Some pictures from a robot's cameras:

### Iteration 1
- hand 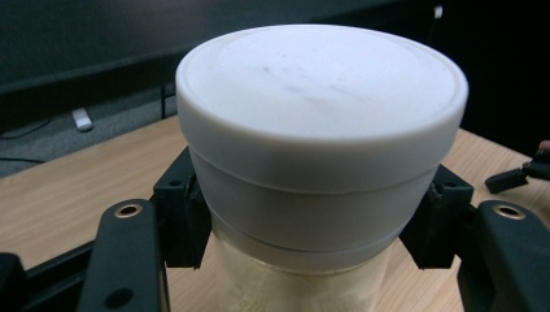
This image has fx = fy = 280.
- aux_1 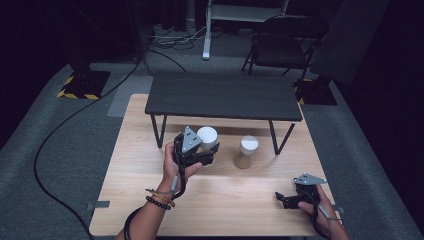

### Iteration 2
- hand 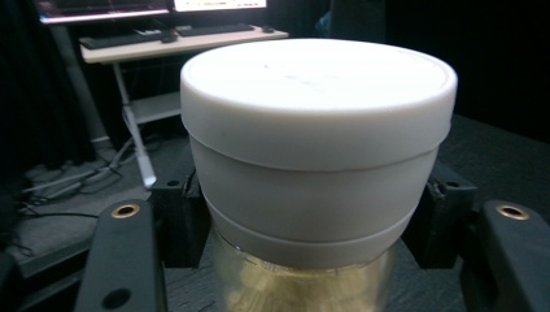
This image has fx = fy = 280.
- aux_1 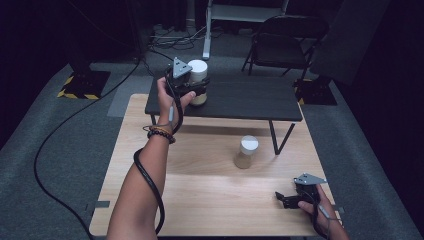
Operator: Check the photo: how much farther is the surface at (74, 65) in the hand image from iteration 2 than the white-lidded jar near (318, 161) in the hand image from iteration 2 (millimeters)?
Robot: 1582 mm
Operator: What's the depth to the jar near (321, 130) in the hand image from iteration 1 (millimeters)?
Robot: 51 mm
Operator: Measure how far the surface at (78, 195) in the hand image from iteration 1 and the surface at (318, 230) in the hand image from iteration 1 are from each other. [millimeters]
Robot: 330 mm
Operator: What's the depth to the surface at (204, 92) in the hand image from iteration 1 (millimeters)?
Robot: 61 mm
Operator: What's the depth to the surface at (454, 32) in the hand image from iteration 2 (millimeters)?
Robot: 853 mm
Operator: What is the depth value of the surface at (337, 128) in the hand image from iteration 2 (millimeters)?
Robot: 51 mm
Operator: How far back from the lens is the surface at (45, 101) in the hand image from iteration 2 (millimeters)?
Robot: 1581 mm
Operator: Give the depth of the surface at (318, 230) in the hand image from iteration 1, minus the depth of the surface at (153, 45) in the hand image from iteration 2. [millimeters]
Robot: -1362 mm
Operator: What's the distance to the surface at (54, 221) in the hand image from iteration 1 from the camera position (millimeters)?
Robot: 279 mm
